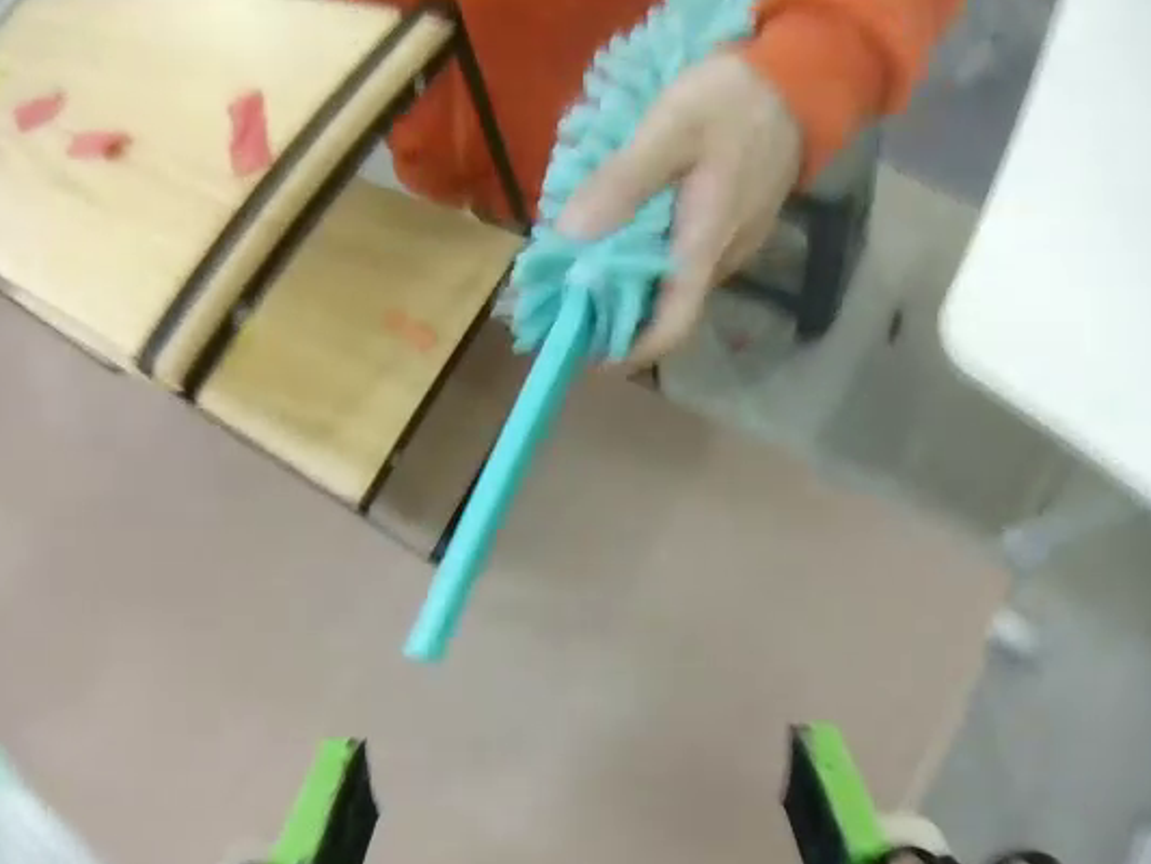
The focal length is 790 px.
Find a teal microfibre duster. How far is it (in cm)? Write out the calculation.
Pixel: (586, 294)
Edges: (516, 293), (635, 333)
Span in pixels = √((635 - 516)² + (333 - 293)²) = 126 px
Real span ≈ 4.7 cm
Distance = focal length · real span / span in pixels = 790 · 4.7 / 126 = 29.5 cm
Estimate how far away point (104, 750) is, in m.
0.664
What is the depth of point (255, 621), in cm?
64.7
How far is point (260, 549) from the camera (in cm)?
66.0
